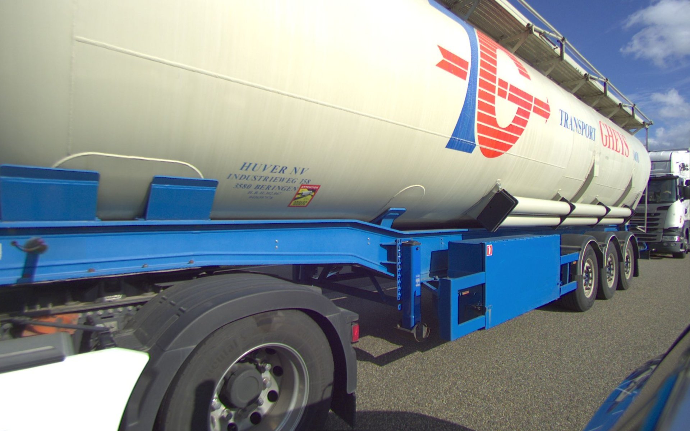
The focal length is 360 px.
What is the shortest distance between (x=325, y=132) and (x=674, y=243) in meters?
15.0

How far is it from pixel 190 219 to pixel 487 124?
2756mm

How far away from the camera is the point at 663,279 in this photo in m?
8.11

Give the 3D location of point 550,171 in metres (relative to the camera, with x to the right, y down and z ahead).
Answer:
(2.74, -0.50, 4.65)

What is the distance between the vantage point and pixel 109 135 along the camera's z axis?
1644 millimetres

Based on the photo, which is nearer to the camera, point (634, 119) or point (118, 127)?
point (118, 127)

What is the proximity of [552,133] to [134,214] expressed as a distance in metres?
4.51

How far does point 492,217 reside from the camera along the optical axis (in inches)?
159

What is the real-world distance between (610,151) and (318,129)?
5948 mm

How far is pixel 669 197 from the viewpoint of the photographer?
39.9 feet

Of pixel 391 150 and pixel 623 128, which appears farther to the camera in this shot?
pixel 623 128

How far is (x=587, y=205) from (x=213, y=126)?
5.82 m

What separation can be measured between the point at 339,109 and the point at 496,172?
2335 millimetres

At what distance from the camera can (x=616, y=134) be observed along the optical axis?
6173 mm

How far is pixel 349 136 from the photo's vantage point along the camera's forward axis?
8.09ft

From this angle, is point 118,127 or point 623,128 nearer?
point 118,127

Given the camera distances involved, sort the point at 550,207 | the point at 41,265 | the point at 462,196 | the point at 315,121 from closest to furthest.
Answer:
the point at 41,265
the point at 315,121
the point at 462,196
the point at 550,207

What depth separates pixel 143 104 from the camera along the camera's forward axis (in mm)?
1646

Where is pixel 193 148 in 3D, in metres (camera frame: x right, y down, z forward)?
(-0.79, -0.32, 1.92)

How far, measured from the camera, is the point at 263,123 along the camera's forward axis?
205cm

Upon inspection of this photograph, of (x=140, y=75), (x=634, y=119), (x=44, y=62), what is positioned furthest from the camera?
(x=634, y=119)

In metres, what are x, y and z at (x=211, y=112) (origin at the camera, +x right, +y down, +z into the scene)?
(-0.67, -0.49, 1.86)

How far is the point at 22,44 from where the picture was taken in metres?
1.36
